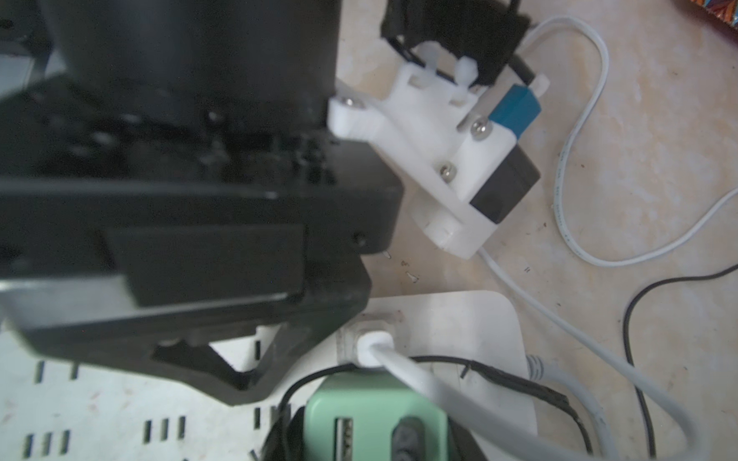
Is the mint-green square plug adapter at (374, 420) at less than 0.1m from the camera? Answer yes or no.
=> Yes
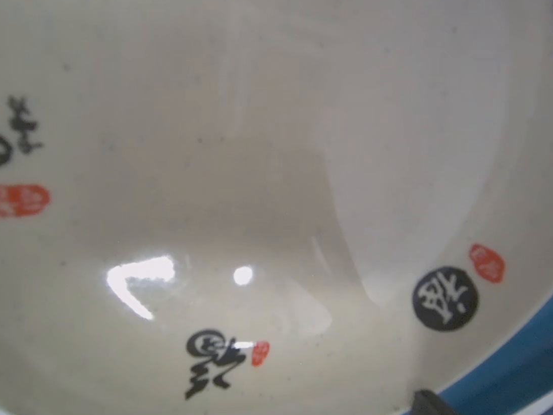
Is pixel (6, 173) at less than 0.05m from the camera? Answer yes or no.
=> No
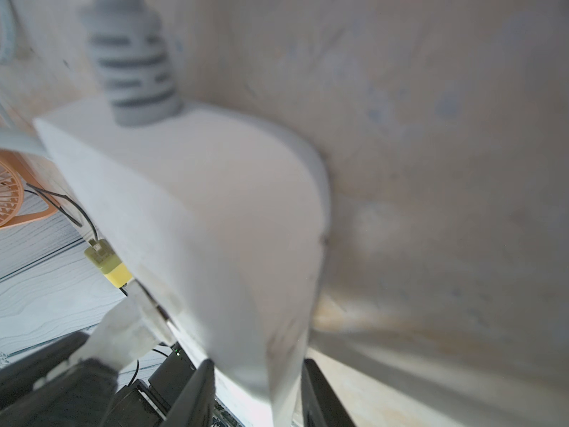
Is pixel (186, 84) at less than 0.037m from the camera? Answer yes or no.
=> No
